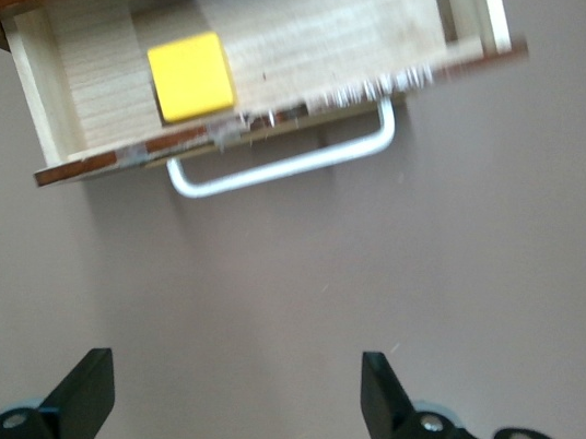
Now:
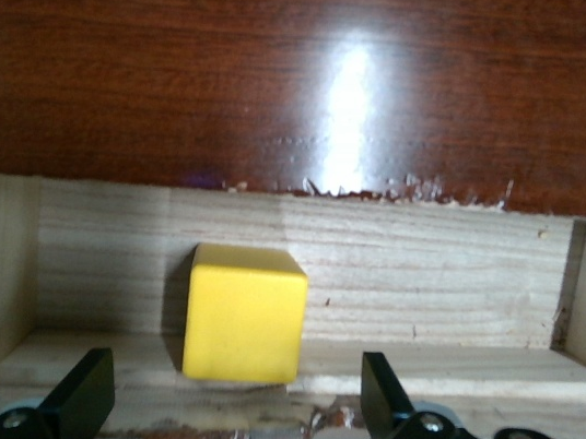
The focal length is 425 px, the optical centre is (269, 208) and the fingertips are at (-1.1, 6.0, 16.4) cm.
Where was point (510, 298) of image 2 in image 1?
[399, 29]
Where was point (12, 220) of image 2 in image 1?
[49, 74]
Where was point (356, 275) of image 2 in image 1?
[276, 51]
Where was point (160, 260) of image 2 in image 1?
[147, 86]
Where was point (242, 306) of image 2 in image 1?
[182, 64]
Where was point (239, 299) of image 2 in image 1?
[179, 60]
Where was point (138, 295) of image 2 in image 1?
[142, 113]
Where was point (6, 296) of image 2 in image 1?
[60, 117]
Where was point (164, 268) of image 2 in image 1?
[151, 90]
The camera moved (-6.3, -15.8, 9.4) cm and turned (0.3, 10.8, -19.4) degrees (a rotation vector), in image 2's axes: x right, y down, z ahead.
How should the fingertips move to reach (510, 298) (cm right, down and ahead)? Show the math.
In image 1: (399, 29)
Lens distortion: small
Without the rotation = (399, 29) rotated by (-0.3, -10.8, 19.4) degrees = (365, 78)
Parallax in y = 78 - 298 = -220 px
Pixels from centre = 78 - 208 = -130 px
Depth = (focal length * move down - pixels from centre * move ahead) / parallax = (425 * (-15.8) - (-130) * 9.4) / (-220) = (-6715 - (-1222)) / (-220) = -5493 / (-220) = 25.0 cm
Right of the camera ~ 14.3 cm
Down from the camera ~ 5.4 cm
From the fingertips = (right, down, depth) - fingertips = (14.3, 5.4, 25.0) - (-1.1, 6.0, 16.4) = (15.4, -0.6, 8.6) cm
Between the fingers? no
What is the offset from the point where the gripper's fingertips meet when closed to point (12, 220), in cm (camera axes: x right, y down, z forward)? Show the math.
In image 1: (49, 74)
Lens distortion: small
Without the rotation = (49, 74) rotated by (-0.3, -10.8, 19.4) degrees = (4, -26)
Parallax in y = -26 - 220 = -246 px
Pixels from centre = -26 - 208 = -234 px
Depth = (focal length * move down - pixels from centre * move ahead) / parallax = (425 * (-15.8) - (-234) * 9.4) / (-246) = (-6715 - (-2199.6)) / (-246) = -4515.4 / (-246) = 18.4 cm
Right of the camera ~ -11.3 cm
Down from the camera ~ 0.5 cm
From the fingertips = (right, down, depth) - fingertips = (-11.3, 0.5, 18.4) - (-1.1, 6.0, 16.4) = (-10.2, -5.5, 2.0) cm
Between the fingers? no
